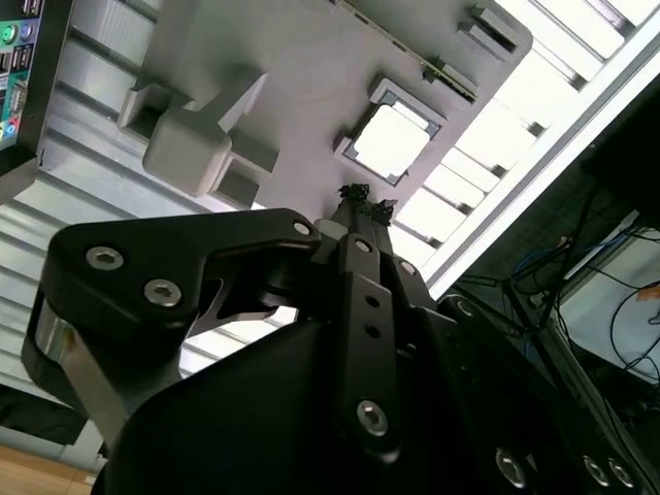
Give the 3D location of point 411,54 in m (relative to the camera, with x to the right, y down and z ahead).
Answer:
(0.053, -0.122, 0.259)

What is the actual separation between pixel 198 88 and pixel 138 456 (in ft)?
0.925

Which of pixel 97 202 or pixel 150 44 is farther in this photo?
pixel 97 202

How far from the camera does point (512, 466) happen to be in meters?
0.065

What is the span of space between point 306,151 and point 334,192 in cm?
4.0

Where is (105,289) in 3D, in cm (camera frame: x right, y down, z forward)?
(-3.8, 0.7, 6.9)

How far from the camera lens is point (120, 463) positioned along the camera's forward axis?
0.050 m

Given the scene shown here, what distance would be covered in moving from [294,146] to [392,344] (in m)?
0.248

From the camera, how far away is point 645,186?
1089 mm

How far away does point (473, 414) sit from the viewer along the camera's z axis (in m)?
0.073

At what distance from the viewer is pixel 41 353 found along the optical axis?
0.080 metres

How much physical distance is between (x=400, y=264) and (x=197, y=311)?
71 mm

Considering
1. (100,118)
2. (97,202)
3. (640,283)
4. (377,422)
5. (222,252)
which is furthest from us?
(640,283)

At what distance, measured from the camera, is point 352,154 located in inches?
11.77

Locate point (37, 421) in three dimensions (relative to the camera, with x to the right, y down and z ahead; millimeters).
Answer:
(-614, 371, 855)

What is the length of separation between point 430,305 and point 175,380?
0.072m

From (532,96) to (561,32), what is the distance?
42 mm

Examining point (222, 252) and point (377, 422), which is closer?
point (377, 422)

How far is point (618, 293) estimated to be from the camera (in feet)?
4.154

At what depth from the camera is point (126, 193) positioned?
340mm

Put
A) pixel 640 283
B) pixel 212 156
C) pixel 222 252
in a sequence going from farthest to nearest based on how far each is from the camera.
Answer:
pixel 640 283, pixel 212 156, pixel 222 252

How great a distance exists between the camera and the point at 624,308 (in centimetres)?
130.1

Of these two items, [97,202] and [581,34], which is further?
[97,202]
